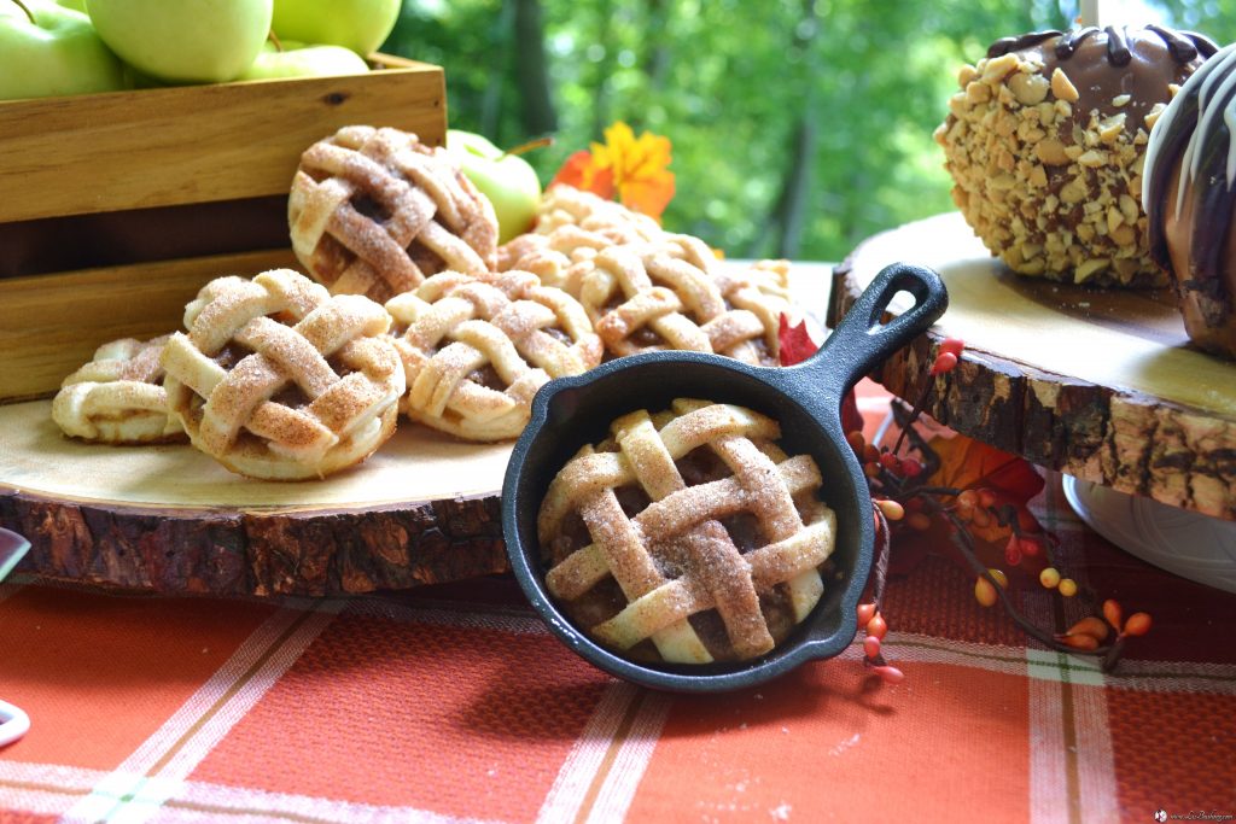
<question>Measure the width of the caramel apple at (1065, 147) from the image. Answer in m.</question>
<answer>about 0.078m</answer>
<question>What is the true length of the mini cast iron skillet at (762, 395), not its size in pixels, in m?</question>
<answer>about 0.136m</answer>
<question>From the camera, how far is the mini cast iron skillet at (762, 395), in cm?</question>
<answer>about 47.1cm</answer>
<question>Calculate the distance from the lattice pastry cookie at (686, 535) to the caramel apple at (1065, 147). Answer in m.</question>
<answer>about 0.179m</answer>
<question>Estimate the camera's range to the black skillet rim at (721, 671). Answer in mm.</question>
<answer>about 443mm</answer>
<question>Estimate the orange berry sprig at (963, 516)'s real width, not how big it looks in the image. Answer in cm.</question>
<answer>about 5.8cm</answer>
